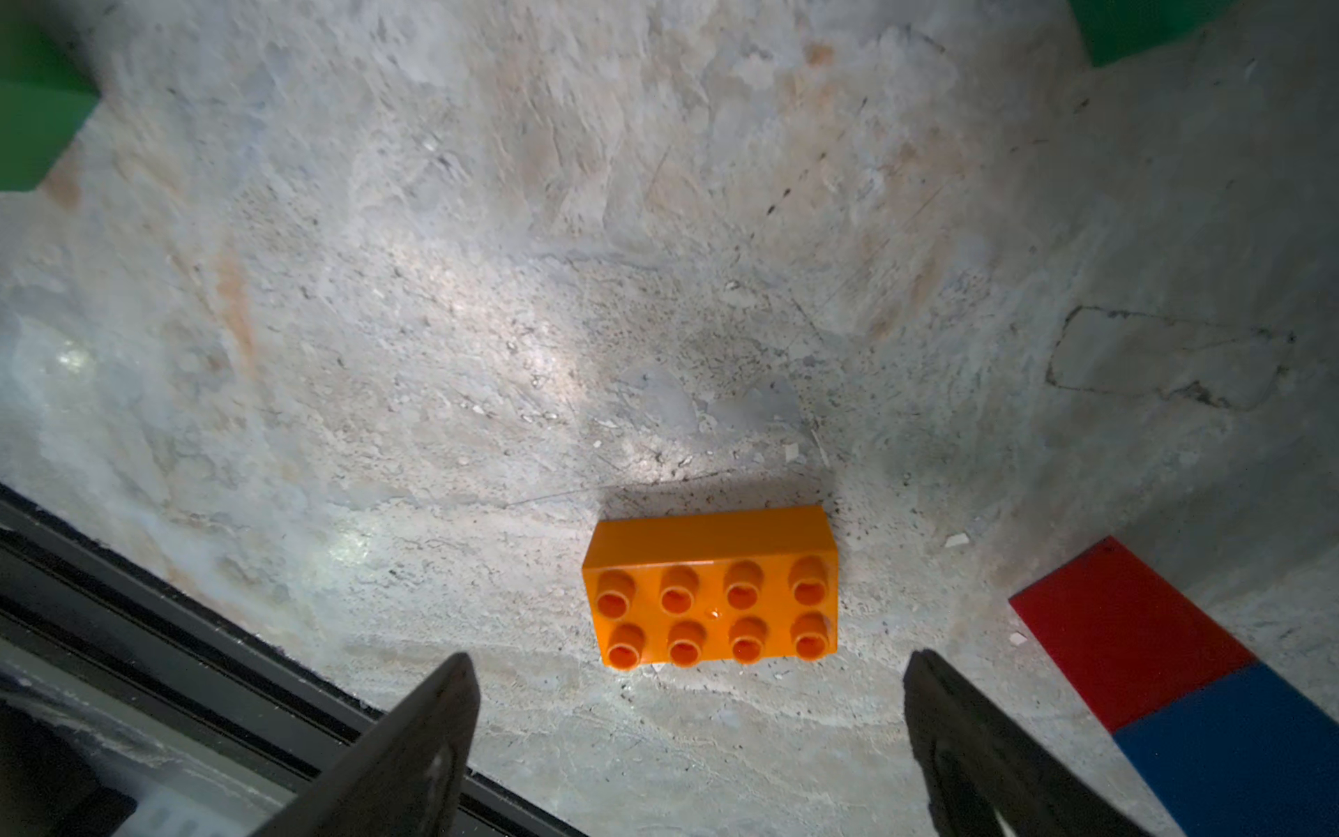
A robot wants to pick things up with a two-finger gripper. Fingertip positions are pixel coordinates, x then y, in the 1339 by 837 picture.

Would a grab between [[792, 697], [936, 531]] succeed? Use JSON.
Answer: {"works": false, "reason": "slips"}

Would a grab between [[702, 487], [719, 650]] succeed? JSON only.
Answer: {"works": true}

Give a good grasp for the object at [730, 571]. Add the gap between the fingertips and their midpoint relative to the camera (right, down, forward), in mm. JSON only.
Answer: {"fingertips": [[560, 580], [870, 556]], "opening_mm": 88, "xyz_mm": [8, 41, 133]}

